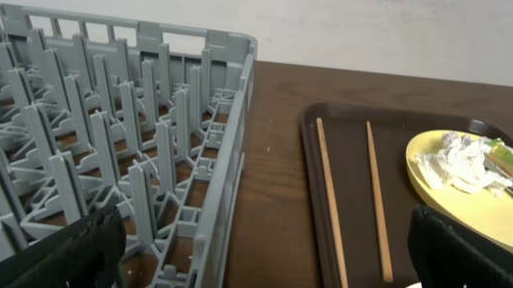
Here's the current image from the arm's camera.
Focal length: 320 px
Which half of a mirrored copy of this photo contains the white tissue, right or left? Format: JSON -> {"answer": "left"}
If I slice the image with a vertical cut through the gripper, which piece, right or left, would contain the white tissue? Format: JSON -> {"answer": "right"}
